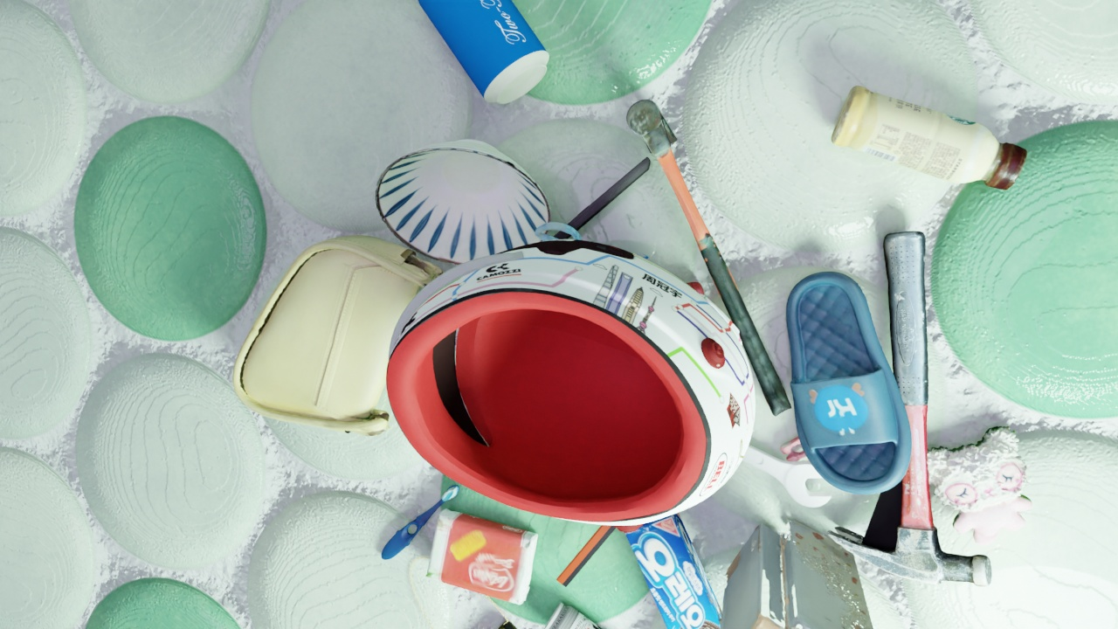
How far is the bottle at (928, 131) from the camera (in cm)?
73.7
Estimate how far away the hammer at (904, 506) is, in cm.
76.2
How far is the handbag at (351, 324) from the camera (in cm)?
87.7
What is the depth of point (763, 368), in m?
0.757
